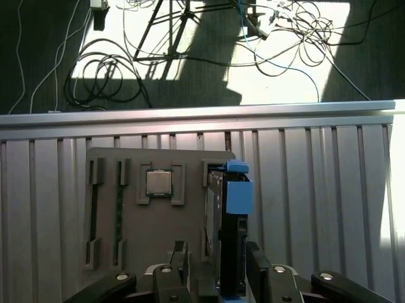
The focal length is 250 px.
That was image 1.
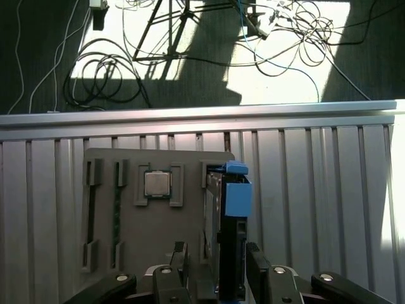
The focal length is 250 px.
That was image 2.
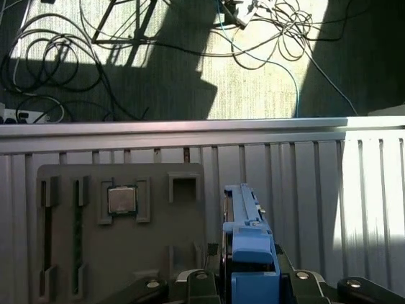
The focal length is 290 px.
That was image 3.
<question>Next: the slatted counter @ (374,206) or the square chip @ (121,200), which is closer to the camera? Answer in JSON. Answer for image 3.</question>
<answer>{"value": "square chip"}</answer>
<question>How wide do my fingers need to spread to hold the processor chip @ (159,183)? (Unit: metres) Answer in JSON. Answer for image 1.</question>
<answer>{"value_m": 0.033}</answer>
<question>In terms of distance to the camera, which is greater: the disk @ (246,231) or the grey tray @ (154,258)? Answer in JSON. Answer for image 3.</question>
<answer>{"value": "grey tray"}</answer>
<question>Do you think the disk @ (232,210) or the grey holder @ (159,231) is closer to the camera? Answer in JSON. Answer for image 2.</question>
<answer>{"value": "disk"}</answer>
